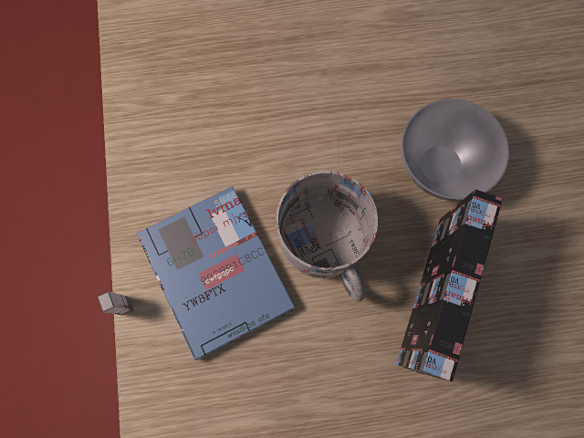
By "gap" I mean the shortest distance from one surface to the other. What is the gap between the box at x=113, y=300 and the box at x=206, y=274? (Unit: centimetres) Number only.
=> 3.3
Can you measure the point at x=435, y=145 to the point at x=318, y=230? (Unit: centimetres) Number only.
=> 14.5
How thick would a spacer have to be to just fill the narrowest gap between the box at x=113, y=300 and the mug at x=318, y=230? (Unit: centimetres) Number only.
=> 14.6
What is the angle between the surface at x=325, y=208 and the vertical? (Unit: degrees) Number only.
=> 90
